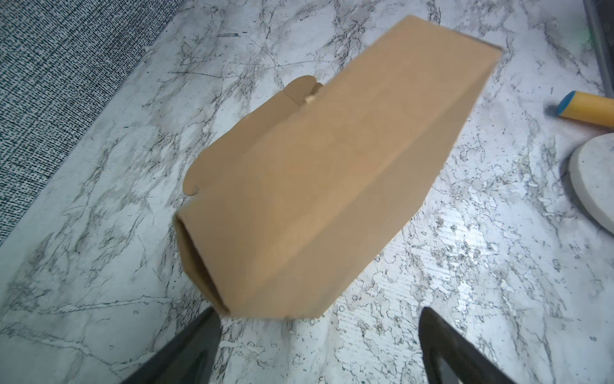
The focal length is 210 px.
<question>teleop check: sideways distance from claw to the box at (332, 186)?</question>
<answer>0.7 cm right</answer>
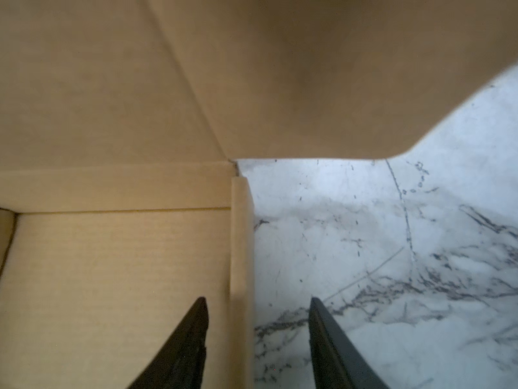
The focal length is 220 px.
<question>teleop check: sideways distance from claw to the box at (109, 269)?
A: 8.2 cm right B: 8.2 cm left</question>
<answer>B</answer>
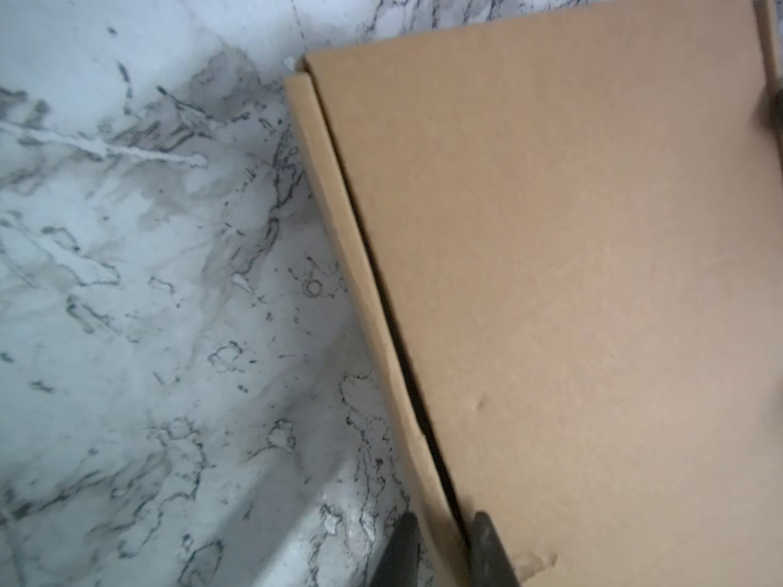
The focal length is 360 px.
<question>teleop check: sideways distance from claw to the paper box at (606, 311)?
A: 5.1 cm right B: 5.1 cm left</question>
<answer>A</answer>
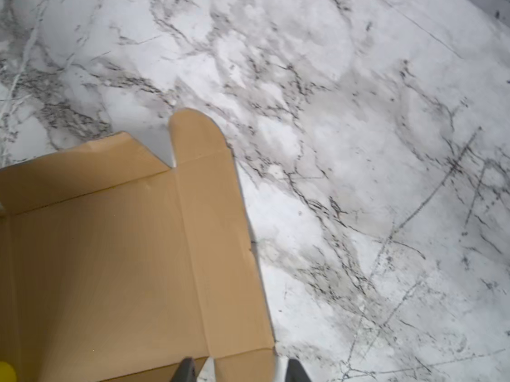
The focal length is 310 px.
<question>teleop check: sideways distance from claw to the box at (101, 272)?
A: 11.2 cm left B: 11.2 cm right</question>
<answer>A</answer>
